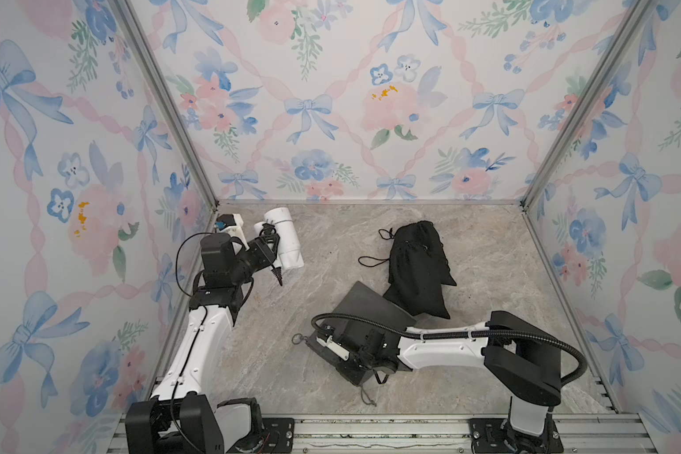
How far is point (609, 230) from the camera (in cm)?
88.0
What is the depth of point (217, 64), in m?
0.883
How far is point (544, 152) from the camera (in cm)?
109.4
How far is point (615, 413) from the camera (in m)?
0.823
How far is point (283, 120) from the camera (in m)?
1.008
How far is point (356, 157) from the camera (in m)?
1.114
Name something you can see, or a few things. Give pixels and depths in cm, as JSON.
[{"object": "plain black drawstring pouch", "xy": [428, 237], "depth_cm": 102.6}]
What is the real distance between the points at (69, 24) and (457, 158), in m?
1.041
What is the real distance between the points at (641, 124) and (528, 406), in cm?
73.0
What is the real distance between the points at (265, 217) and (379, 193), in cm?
51.6
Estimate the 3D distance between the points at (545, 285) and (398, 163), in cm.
60.5
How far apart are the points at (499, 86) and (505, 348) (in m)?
0.748
